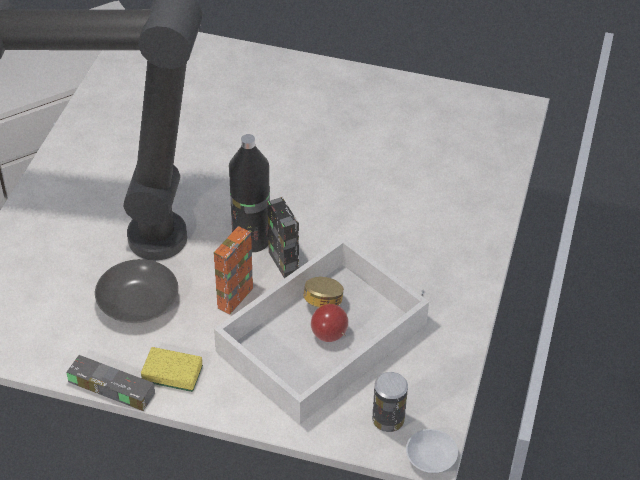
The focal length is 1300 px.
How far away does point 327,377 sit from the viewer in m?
2.63

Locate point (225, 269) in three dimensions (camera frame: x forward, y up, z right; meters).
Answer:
(2.725, -0.062, -0.198)

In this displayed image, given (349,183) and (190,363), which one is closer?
(190,363)

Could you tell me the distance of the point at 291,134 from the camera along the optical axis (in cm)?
322.9

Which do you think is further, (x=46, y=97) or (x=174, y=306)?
(x=46, y=97)

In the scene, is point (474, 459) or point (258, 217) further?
point (474, 459)

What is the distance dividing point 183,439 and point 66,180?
2.895 feet

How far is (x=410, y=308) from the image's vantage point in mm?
2812

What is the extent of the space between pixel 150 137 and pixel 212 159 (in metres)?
0.48

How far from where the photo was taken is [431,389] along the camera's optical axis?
2702 mm

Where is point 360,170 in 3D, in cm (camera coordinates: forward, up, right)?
(314.5, 16.8, 9.8)

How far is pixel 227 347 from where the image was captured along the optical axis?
2.71 m

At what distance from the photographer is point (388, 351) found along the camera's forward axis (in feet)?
9.04

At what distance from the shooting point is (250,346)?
9.085 feet

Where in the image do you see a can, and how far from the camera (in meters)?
(323, 291), 2.787 meters

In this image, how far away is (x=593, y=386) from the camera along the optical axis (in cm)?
374.4

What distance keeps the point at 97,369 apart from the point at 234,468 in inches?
37.68

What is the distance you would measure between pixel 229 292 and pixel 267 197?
0.23 meters
